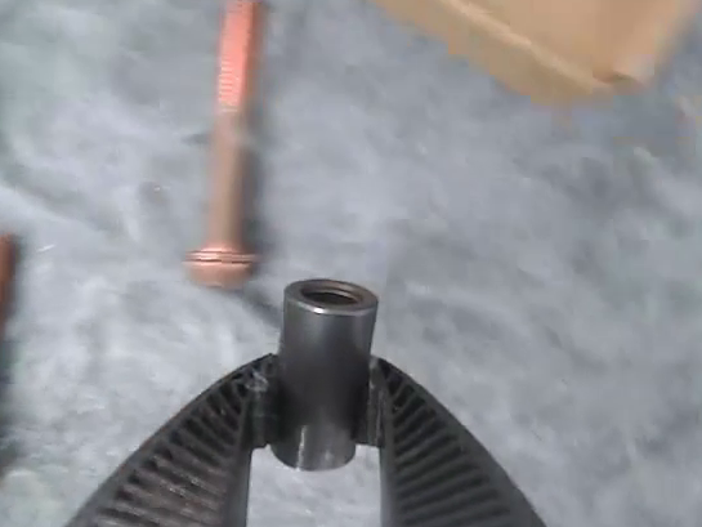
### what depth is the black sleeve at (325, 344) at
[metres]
~0.109 m

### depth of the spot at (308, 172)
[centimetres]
~16.3 cm

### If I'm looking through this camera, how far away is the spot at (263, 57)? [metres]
~0.160 m

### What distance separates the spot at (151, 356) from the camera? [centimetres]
~16.6 cm

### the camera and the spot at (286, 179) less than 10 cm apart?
no

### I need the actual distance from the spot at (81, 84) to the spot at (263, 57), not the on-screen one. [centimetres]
~4.9 cm

